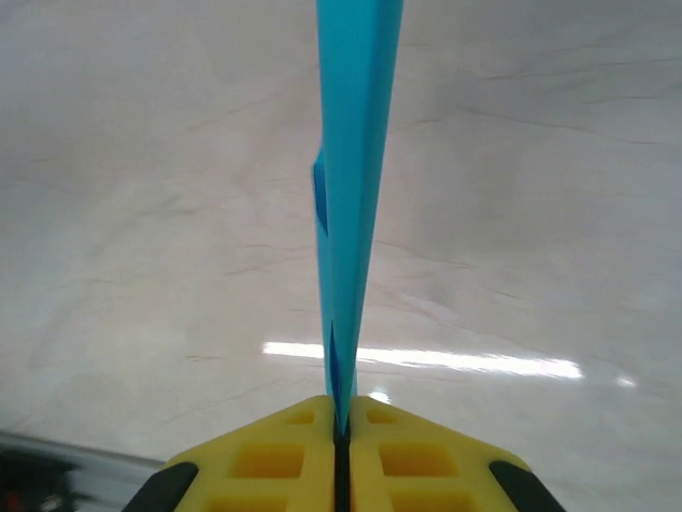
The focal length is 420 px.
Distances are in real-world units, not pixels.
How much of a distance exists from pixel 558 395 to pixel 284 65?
0.806ft

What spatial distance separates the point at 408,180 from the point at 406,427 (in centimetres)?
18.3

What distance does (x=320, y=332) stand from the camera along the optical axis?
274 mm

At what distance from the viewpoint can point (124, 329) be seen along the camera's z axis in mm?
328

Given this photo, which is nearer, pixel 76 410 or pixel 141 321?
pixel 141 321

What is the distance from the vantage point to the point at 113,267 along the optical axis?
0.319m

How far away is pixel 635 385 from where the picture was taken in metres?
0.221

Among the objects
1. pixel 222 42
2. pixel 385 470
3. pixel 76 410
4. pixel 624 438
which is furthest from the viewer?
pixel 76 410

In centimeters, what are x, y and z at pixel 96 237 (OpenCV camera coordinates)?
(-18.8, -1.4, 31.9)

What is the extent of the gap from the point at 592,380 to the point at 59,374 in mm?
405

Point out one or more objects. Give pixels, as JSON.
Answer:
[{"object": "paper", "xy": [355, 160]}]

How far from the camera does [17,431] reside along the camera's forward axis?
1.293 feet

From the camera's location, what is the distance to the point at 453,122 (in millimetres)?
226

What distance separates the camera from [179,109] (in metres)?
0.277

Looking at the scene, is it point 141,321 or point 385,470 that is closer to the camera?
point 385,470

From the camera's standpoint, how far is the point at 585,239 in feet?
0.710

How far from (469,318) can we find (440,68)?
138 millimetres

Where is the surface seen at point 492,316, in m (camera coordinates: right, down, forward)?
(0.085, 0.034, 0.238)
